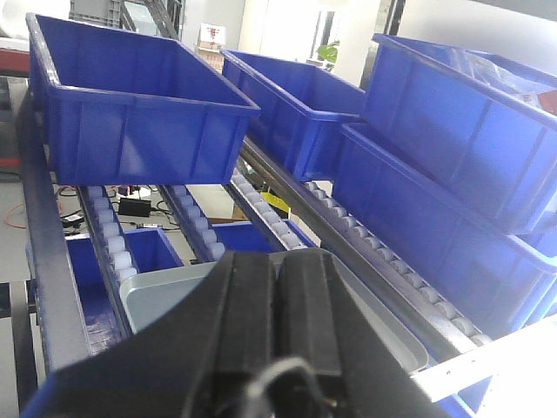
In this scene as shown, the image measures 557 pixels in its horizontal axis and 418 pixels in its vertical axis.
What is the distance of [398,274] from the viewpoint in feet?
2.471

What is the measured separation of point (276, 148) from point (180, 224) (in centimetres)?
33.2

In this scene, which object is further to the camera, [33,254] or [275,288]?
[33,254]

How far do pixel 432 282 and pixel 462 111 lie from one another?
0.979 feet

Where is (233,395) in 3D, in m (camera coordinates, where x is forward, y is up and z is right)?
(0.075, -0.035, -0.006)

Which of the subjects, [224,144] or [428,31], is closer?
[224,144]

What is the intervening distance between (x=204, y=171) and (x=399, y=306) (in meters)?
0.422

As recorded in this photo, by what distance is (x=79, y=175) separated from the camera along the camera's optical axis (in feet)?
2.367

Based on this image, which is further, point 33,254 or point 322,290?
point 33,254

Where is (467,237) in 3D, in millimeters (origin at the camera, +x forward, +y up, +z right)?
(704, -76, 322)

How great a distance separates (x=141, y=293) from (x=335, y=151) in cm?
56.6

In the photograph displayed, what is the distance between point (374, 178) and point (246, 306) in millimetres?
794

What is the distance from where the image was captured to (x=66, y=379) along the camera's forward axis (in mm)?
62

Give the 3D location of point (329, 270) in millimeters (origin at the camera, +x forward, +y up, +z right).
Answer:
(107, -20, 15)

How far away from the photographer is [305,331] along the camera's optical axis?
0.084m

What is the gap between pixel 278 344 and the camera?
0.086 meters

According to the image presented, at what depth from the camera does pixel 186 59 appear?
1.072m

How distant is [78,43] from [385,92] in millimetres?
726

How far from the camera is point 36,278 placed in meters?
0.497

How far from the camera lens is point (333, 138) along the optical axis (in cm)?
95.1

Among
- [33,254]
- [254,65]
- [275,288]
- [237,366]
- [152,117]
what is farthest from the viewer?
[254,65]

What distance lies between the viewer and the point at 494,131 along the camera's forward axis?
662 mm

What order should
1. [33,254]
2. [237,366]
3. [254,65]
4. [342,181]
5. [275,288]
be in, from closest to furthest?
[237,366] < [275,288] < [33,254] < [342,181] < [254,65]
